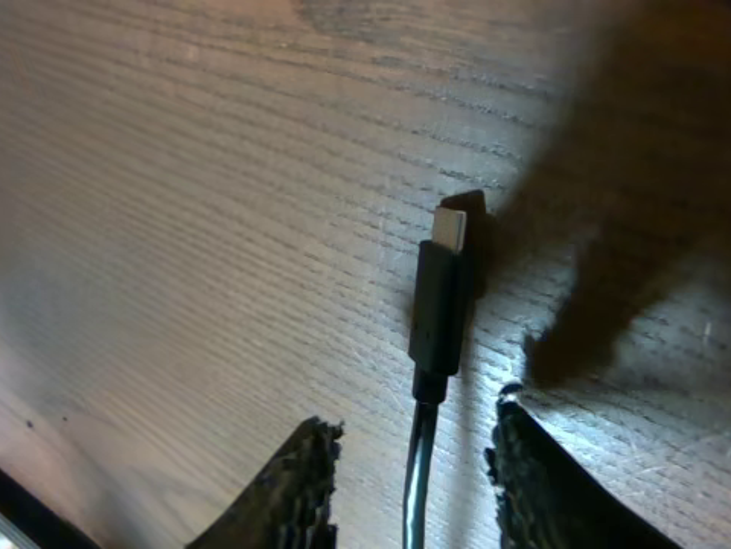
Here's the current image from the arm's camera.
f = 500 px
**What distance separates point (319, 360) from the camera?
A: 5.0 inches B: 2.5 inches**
A: 5.0 inches

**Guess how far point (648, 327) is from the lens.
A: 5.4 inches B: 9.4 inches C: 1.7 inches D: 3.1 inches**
D: 3.1 inches

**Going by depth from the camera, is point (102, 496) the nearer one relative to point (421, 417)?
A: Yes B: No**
B: No

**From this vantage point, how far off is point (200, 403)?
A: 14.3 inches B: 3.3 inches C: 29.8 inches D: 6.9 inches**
D: 6.9 inches

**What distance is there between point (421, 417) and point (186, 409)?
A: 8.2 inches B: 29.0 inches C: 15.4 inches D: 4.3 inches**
D: 4.3 inches

